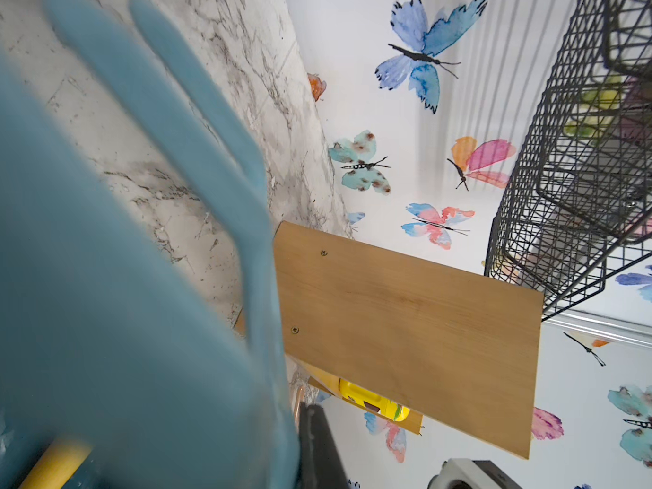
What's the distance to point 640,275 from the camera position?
24 in
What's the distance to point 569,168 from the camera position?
17 in
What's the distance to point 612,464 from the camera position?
26 in
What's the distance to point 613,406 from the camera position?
28 in
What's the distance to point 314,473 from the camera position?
3 in
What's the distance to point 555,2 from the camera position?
12 in
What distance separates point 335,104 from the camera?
19 in
